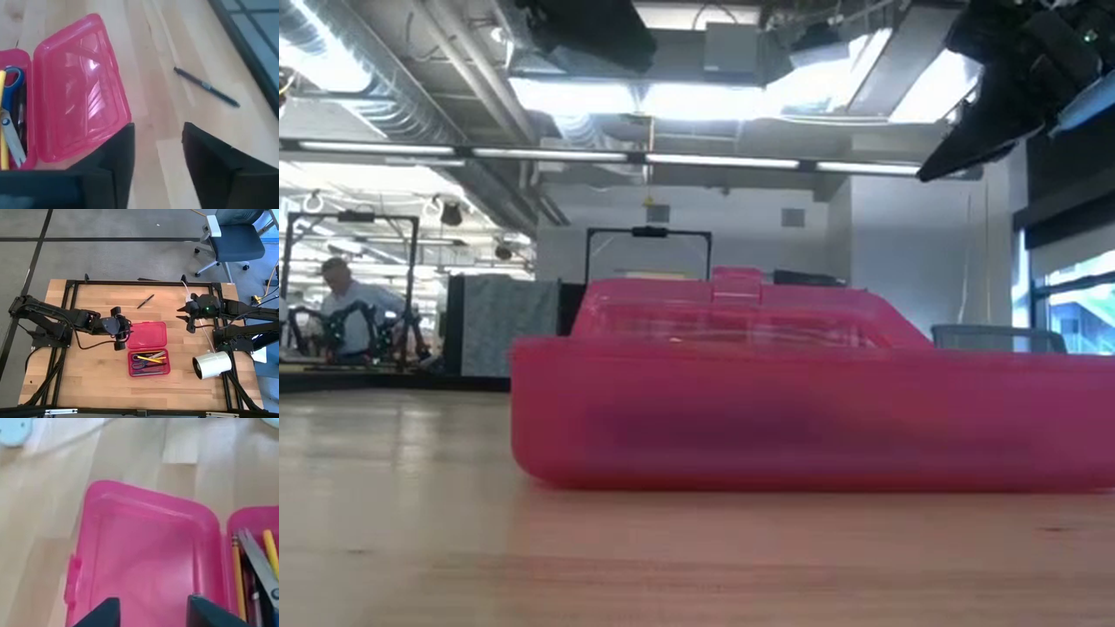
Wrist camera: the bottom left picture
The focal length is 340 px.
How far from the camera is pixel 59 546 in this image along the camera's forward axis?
405 mm

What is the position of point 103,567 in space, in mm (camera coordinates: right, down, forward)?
(-33, 41, 308)

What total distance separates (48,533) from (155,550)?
0.150 meters

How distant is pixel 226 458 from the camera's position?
17.89 inches

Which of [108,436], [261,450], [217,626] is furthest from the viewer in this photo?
[108,436]

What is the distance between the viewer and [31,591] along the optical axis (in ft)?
1.225

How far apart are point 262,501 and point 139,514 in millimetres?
157

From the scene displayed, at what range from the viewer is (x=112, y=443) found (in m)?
0.498

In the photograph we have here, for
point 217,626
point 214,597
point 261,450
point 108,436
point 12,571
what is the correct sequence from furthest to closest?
point 108,436, point 261,450, point 12,571, point 214,597, point 217,626

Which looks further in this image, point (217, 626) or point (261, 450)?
point (261, 450)

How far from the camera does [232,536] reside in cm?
35.7

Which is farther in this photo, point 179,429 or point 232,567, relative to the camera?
point 179,429

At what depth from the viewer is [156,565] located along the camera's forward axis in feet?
1.106

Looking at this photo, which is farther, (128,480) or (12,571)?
(128,480)

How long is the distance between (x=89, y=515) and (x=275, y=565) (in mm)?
190

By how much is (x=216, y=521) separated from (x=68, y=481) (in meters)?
0.217

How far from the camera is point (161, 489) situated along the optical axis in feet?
1.436

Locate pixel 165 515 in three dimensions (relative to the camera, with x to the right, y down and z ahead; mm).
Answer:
(26, -6, 354)

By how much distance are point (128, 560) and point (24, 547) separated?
154 millimetres

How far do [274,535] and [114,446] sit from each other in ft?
0.814

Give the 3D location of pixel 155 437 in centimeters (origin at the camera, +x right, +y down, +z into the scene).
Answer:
(2.1, -11.9, 49.3)

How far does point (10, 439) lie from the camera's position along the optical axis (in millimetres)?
512

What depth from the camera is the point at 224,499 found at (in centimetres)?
41.7
